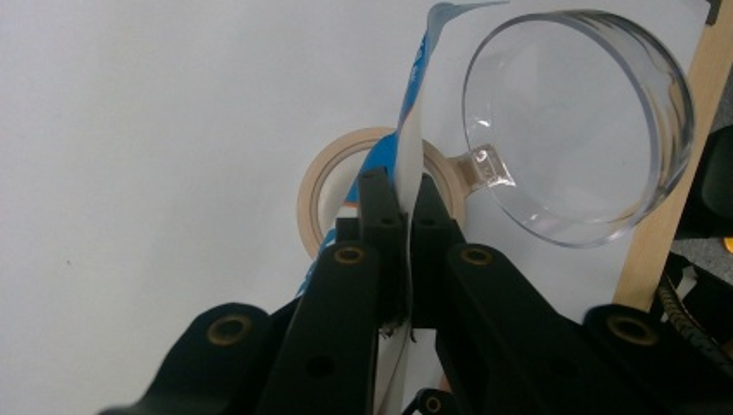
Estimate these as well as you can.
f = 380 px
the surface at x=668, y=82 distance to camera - 0.09 metres
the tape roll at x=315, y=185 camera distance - 0.18 metres
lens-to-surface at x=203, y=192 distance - 0.27 metres
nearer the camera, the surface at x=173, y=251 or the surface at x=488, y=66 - The surface at x=488, y=66
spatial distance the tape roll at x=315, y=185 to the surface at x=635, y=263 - 0.26 metres
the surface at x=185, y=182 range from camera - 0.27 metres
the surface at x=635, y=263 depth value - 0.28 metres
